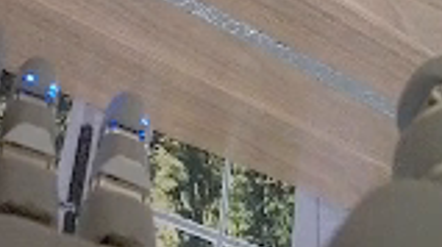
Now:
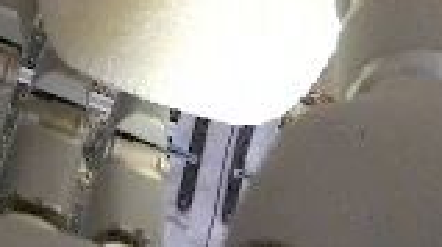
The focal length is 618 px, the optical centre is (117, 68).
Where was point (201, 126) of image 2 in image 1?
[79, 175]
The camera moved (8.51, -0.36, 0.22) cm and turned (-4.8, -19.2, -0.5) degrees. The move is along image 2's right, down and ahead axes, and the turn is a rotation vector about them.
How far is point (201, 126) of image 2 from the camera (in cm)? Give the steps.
Match in image 1: (79, 175)
Lens distortion: small, but non-square pixels can throw off triangulation
Depth by eye ≈ 59.3 cm
